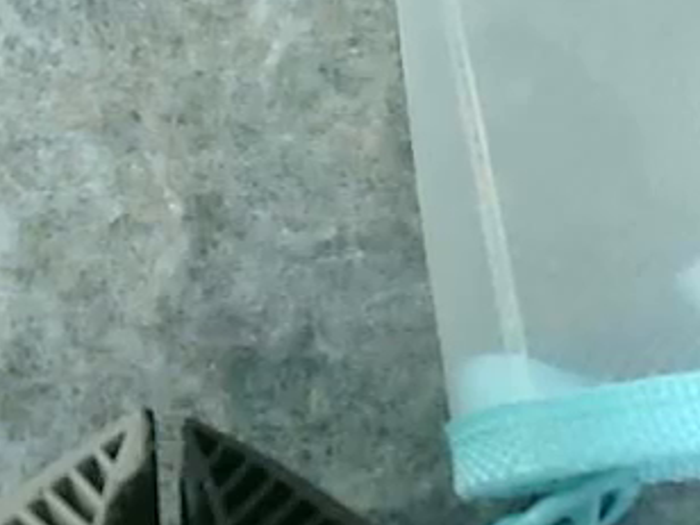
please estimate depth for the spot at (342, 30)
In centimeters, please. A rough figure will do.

That's 17cm.

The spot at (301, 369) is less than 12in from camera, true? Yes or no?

Yes.

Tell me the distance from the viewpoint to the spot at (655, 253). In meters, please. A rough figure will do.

That's 0.15m.

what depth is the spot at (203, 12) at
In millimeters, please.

168mm.

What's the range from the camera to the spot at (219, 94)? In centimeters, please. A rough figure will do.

Maybe 16cm.

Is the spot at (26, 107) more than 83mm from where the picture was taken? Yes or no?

Yes.

